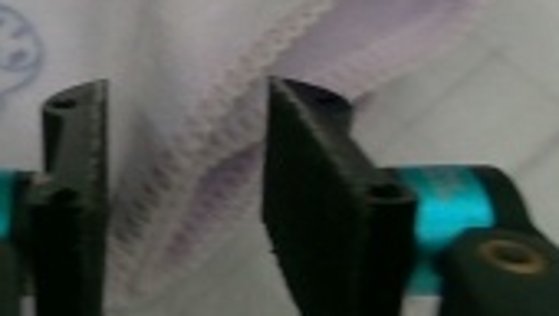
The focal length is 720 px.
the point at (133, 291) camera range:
12.4 cm.
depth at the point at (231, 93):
10.1 cm.
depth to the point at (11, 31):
14.1 cm.
